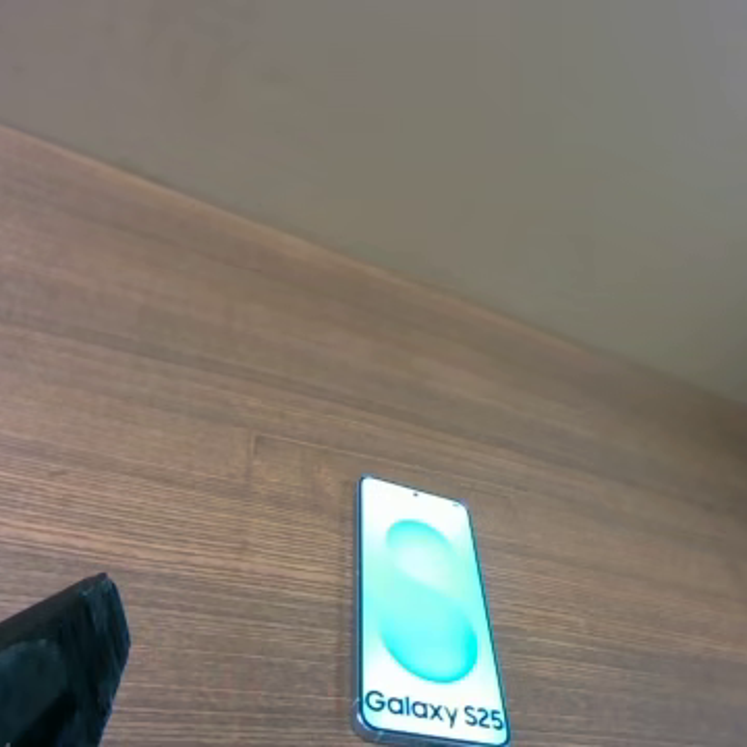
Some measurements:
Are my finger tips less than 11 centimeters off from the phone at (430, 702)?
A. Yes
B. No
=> B
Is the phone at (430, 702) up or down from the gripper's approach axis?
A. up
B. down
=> B
